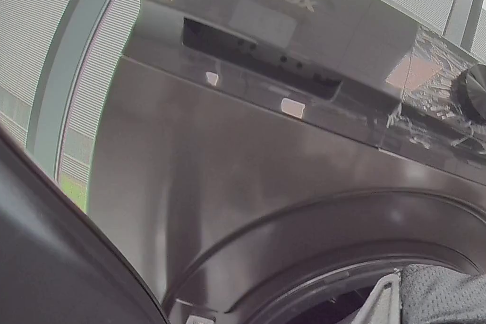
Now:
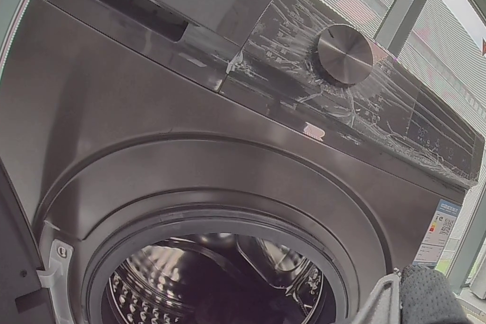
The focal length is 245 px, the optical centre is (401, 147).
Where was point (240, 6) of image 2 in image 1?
[387, 56]
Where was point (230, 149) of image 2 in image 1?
[392, 201]
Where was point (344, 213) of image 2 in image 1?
out of view
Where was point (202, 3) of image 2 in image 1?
[351, 56]
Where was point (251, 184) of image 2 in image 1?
[409, 232]
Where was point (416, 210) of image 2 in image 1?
out of view
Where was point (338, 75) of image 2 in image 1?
out of view
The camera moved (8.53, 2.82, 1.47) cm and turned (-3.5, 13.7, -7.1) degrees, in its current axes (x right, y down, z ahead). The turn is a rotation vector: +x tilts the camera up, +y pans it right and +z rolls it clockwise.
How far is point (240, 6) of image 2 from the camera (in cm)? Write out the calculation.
Match in image 1: (387, 56)
Lens distortion: too large to triangulate
Depth by eye ~ 15.7 cm
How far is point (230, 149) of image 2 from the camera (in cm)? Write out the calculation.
Match in image 1: (392, 201)
Lens distortion: too large to triangulate
Depth by eye ~ 18.5 cm
